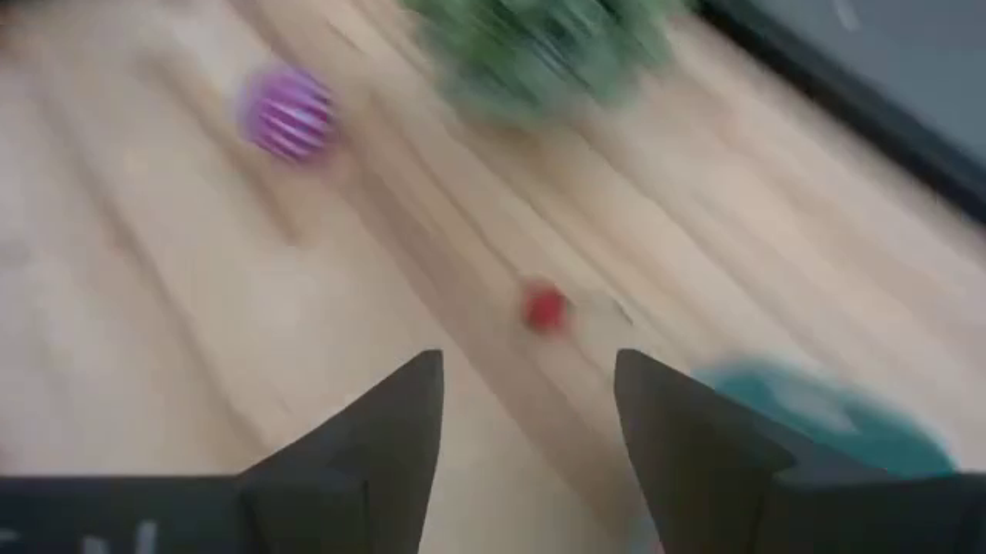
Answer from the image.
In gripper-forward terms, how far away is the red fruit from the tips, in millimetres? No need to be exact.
About 159mm.
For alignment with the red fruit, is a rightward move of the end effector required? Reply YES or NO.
YES.
